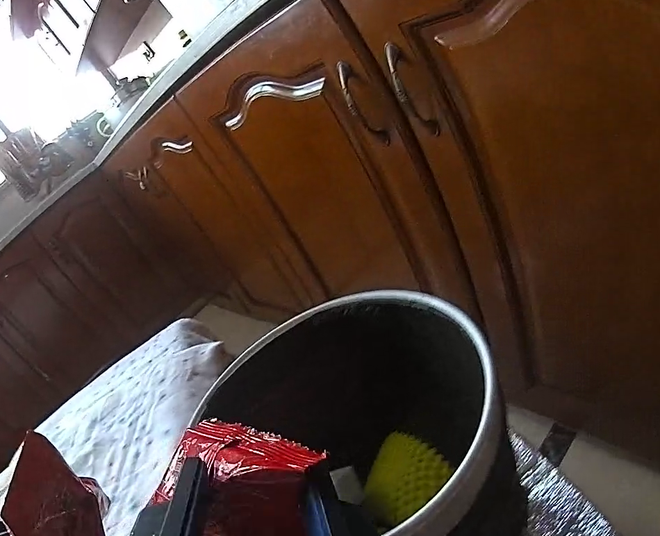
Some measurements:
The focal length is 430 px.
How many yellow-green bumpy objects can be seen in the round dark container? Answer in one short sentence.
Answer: There is one yellow-green bumpy object in it.
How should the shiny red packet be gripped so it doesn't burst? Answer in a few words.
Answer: Gently, without squeezing hard
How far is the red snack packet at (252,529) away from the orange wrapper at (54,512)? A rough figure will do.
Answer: 121 millimeters.
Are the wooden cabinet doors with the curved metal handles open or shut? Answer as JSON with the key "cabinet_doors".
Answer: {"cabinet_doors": "shut"}
